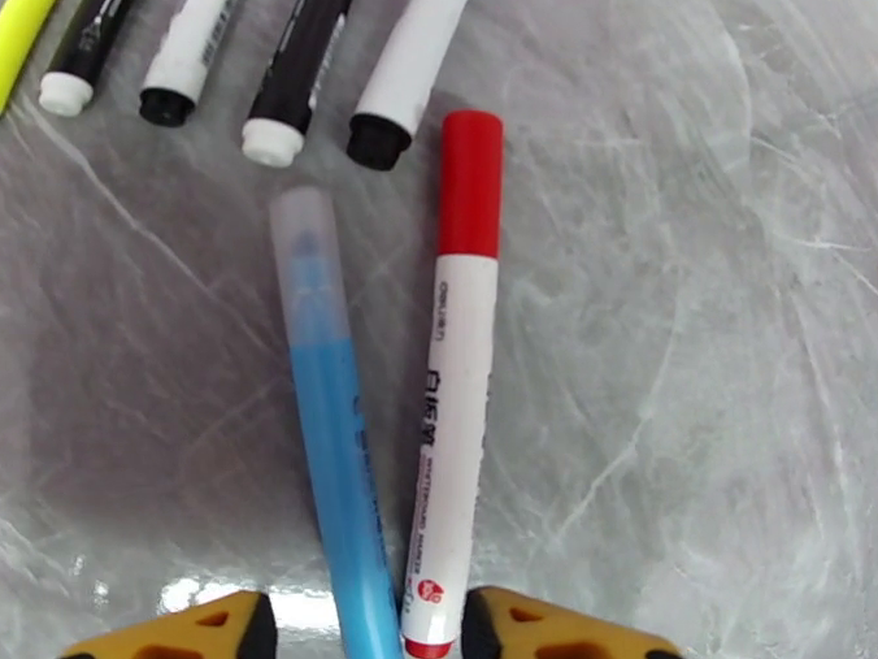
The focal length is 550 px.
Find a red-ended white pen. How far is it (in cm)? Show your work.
Location: (474, 135)
Endpoints: (425, 383), (487, 388)
Size in the image = √((487 − 425)² + (388 − 383)²) = 62 px
True size ≈ 1.5 cm
Depth = focal length × true size ÷ size in the image = 550 × 1.5 ÷ 62 = 13.3 cm
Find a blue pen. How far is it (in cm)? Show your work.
Location: (300, 215)
Endpoints: (305, 446), (366, 436)
Size in the image = √((366 − 305)² + (446 − 436)²) = 62 px
True size ≈ 1.4 cm
Depth = focal length × true size ÷ size in the image = 550 × 1.4 ÷ 62 = 12.4 cm
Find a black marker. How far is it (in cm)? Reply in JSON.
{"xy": [286, 102], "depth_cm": 11.9}
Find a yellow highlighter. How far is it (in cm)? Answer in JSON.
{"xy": [1, 59], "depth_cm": 10.3}
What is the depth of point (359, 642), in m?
0.126
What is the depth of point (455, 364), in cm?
12.8
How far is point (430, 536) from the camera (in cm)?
12.8
